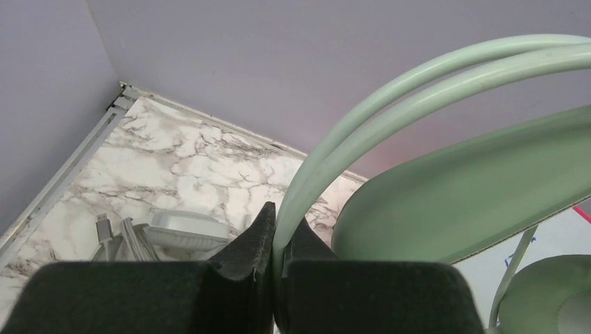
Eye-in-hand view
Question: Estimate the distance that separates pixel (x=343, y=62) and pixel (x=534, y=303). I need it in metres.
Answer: approx 0.357 m

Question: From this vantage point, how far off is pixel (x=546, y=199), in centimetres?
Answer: 8.6 cm.

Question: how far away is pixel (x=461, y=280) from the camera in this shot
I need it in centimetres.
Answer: Pixel (x=461, y=280) sits about 3.4 cm away.

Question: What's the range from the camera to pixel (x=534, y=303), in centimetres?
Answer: I'd estimate 16.5 cm.

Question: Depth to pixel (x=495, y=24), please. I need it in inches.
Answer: I'd say 12.7 in.

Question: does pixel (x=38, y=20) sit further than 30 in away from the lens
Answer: No

